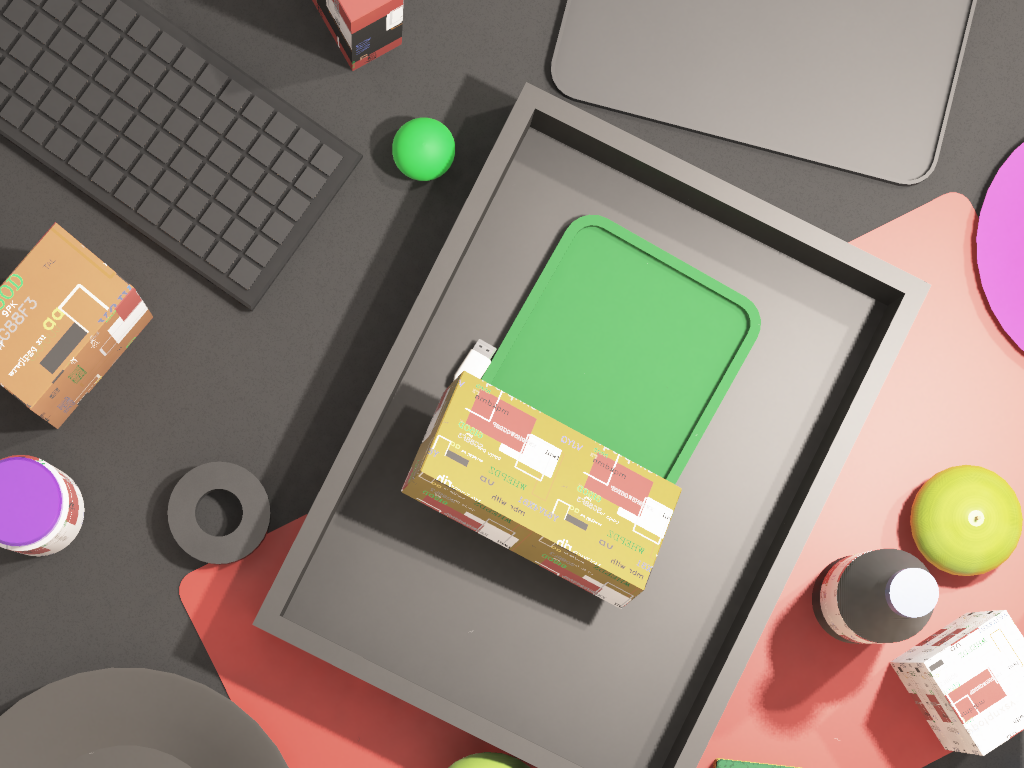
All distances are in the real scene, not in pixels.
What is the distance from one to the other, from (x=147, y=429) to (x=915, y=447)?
52.2 cm

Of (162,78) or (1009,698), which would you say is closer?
(1009,698)

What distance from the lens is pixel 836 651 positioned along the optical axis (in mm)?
2113

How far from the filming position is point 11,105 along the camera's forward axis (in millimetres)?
2105

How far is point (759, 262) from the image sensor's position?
6.990 ft

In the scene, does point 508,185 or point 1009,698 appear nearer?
point 1009,698

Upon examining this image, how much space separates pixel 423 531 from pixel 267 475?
0.11 m

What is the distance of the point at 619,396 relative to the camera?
2.12 meters

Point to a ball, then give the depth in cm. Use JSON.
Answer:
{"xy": [423, 149], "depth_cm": 208.9}

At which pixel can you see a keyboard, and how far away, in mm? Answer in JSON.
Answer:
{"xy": [167, 136], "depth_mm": 2108}

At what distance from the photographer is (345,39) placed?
206.1cm

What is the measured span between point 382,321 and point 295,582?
20.3 centimetres

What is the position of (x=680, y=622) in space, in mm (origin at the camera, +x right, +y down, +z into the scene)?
(114, 161, 2107)

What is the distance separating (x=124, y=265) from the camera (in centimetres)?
211.6

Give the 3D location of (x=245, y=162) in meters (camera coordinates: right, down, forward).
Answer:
(-0.180, -0.150, 2.108)

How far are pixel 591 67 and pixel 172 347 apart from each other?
34.5 cm

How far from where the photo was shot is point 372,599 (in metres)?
2.10

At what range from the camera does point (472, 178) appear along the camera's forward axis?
83.91 inches
